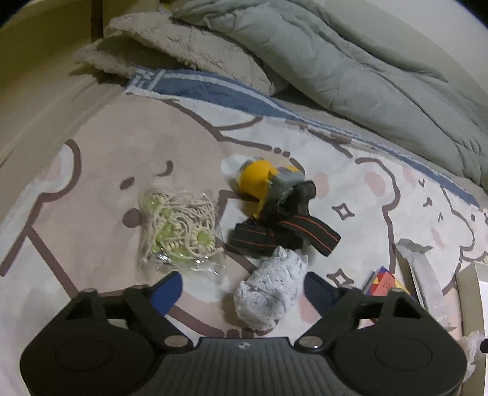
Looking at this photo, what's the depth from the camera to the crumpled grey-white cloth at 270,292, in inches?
Roughly 7.3 inches.
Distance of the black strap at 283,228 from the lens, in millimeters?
About 221 millimeters.
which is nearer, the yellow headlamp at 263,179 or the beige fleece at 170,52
The yellow headlamp is the nearer one.
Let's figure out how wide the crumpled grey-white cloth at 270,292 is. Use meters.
Roughly 0.048 meters.
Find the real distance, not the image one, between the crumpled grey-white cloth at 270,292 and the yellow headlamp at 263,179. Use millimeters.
I'd say 128 millimeters.
